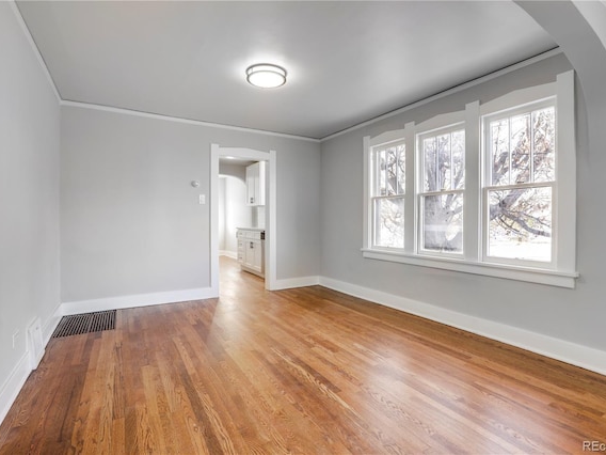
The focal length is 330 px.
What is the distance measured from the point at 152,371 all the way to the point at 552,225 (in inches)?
136

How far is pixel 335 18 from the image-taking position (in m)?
2.29

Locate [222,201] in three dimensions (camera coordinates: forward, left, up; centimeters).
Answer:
(1070, 262, 85)

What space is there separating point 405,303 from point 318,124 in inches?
111

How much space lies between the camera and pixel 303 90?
356 cm

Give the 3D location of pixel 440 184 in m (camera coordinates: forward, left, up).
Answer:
(3.70, -1.57, 0.50)

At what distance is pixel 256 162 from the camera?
285 inches

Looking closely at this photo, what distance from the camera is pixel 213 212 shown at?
4.83 meters

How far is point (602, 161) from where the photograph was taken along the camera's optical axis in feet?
7.89

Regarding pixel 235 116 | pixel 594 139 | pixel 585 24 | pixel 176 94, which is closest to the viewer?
pixel 585 24

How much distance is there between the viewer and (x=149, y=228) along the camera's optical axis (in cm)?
447

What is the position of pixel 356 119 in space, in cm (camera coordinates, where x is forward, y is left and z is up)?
(460, -77, 153)

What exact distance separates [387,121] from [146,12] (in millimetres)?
3057

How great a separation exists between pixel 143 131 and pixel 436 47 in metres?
3.68

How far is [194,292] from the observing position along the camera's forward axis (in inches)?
187

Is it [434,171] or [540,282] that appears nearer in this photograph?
[540,282]

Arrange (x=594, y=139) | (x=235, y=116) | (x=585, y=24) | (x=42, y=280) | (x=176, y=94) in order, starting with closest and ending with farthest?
(x=585, y=24), (x=594, y=139), (x=42, y=280), (x=176, y=94), (x=235, y=116)

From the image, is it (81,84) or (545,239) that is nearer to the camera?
(545,239)

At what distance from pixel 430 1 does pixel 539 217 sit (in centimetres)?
199

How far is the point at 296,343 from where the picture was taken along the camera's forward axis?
10.0ft

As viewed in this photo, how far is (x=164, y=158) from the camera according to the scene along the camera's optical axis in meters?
4.54

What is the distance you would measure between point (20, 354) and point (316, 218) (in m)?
4.24
